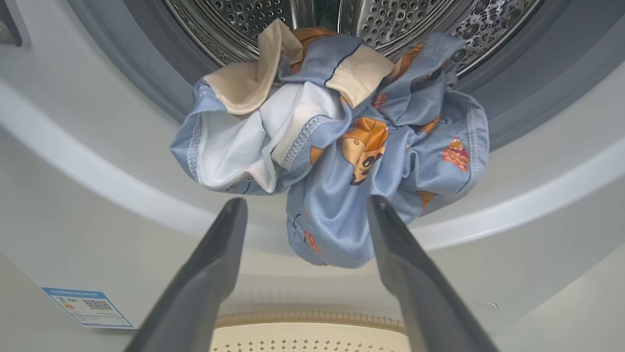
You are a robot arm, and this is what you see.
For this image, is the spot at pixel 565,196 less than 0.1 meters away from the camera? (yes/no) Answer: no
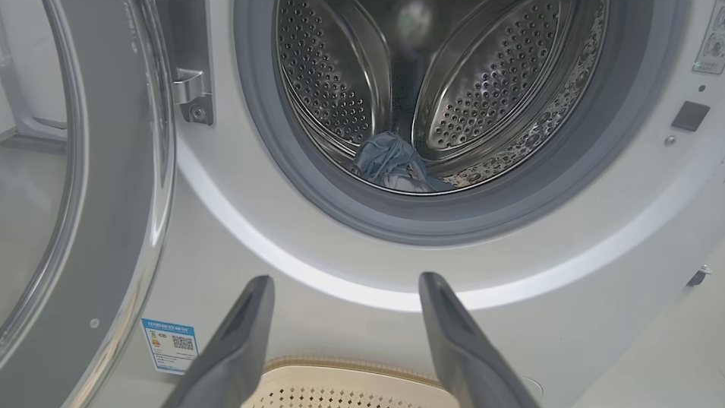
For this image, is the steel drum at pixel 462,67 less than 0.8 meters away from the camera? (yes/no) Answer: yes
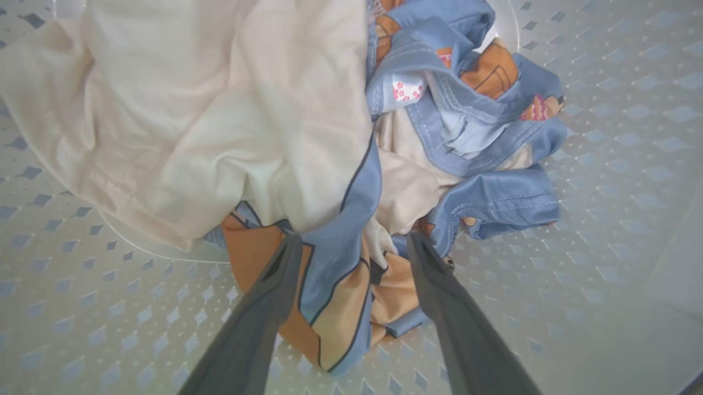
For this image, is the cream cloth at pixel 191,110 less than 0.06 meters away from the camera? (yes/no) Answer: no
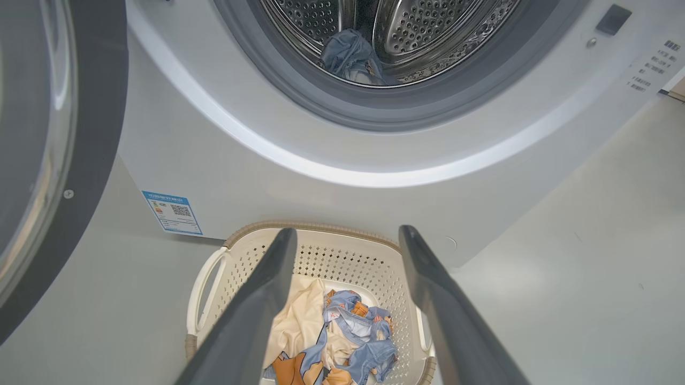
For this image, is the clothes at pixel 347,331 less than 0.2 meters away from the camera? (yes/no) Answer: no
